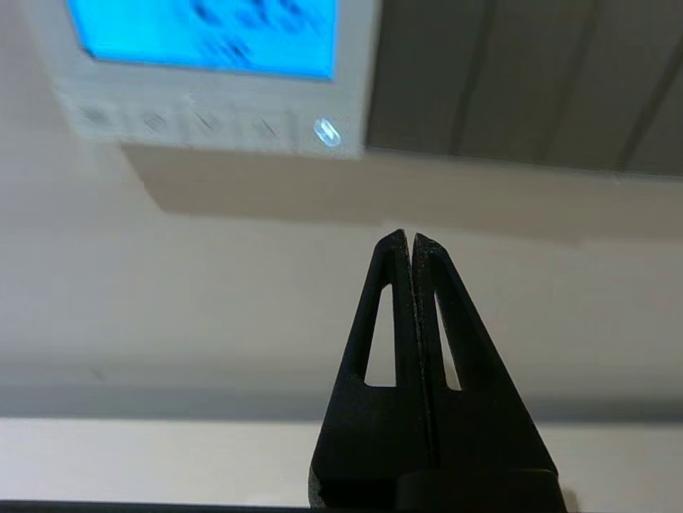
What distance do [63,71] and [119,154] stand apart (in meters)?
0.041

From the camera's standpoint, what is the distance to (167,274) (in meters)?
0.216

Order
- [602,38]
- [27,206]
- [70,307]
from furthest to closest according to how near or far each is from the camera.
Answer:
[70,307]
[27,206]
[602,38]

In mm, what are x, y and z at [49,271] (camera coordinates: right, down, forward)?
(-130, 7, 215)

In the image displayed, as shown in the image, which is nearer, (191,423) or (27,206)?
(27,206)

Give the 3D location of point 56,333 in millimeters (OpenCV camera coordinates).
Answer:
(-148, 40, 249)

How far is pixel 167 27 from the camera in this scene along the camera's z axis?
12.3 cm

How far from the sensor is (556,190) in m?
0.178

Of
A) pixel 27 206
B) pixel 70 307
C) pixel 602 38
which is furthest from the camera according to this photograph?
pixel 70 307

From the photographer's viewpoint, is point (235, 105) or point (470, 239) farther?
point (470, 239)

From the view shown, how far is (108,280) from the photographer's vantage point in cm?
21.9

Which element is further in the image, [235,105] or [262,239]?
[262,239]

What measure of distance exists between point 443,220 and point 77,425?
0.230 m

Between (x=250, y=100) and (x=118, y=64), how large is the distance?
0.036 metres

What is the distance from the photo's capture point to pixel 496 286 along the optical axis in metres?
0.221

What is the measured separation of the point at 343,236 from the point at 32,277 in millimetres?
144

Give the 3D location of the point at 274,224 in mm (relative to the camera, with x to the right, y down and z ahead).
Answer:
(-27, -13, 193)

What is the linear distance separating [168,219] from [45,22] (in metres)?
0.083

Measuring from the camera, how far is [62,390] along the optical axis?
29.0 centimetres

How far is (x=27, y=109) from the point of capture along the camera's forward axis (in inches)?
6.22

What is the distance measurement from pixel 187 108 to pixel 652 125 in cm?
14.3

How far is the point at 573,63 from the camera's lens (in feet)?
0.420

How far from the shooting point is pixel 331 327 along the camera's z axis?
0.802 ft
